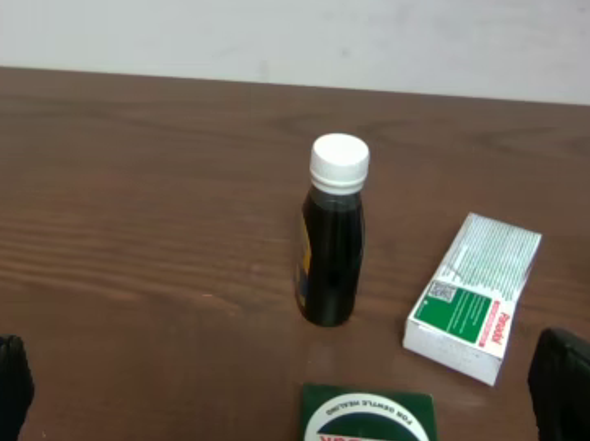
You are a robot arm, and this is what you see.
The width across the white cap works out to 0.028 m.
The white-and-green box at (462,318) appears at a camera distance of 0.287 m.
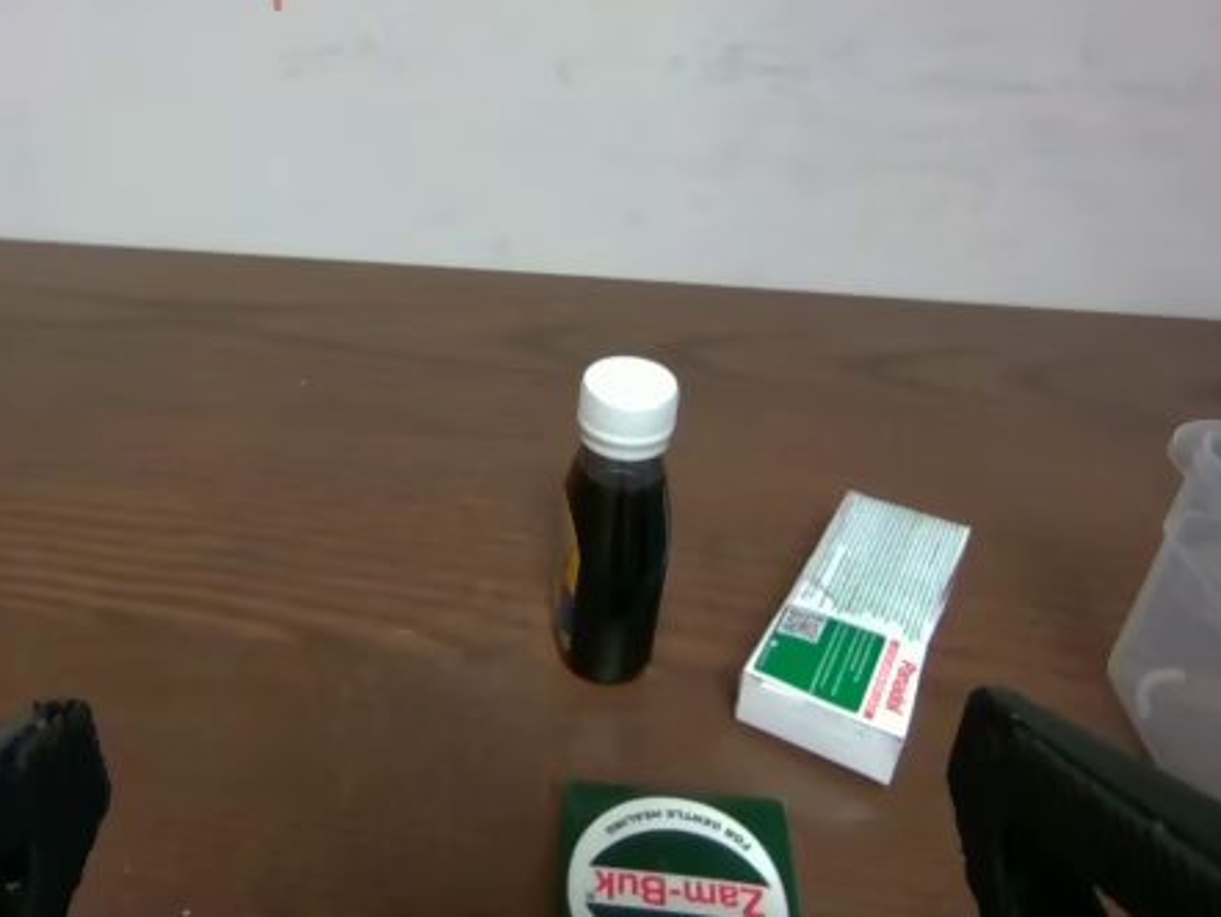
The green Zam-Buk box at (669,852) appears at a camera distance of 0.236 m.
